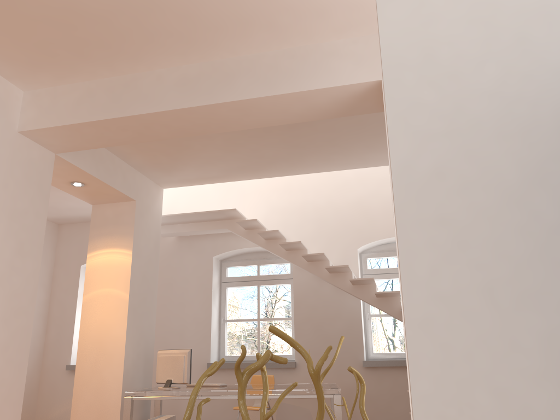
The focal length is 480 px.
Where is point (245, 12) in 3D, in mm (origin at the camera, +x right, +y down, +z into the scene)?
(-246, -1395, 3432)

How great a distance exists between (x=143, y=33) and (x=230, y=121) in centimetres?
97

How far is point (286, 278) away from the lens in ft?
25.3

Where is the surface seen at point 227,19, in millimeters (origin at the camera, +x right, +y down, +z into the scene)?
(-380, -1374, 3496)

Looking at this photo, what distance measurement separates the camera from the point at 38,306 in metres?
7.99

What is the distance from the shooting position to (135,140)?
4.48 metres

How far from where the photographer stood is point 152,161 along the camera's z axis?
5952 mm

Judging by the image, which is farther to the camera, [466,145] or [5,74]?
[5,74]

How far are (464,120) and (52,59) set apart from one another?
12.9ft

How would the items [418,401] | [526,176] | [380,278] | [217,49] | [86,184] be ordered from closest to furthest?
[418,401], [526,176], [217,49], [86,184], [380,278]

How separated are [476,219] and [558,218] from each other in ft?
0.37

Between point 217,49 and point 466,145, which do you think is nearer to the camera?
point 466,145

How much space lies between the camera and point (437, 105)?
2.65 feet

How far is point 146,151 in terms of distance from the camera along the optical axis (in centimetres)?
568

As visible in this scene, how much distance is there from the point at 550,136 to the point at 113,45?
144 inches

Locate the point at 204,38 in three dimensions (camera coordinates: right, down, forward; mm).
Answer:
(-574, -1308, 3701)

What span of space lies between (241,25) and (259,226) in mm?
3626

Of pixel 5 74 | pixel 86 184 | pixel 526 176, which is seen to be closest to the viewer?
pixel 526 176

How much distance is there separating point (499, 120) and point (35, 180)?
14.7 ft

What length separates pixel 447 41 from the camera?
2.75 ft

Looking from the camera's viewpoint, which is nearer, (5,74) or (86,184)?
(5,74)

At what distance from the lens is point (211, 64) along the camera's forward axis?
3964 millimetres

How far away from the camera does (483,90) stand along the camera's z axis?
31.4 inches
